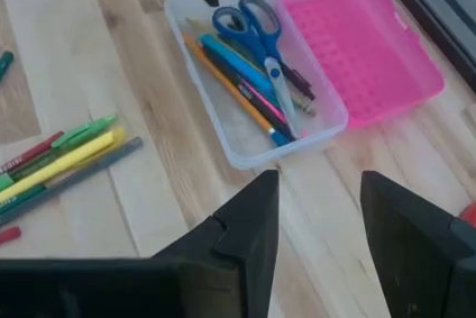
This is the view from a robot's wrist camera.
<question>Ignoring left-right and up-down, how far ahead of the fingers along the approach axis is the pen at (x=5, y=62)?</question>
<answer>About 25.1 cm, forward only.</answer>
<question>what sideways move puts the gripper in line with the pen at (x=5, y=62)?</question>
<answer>It comes to 28.3 cm left.</answer>
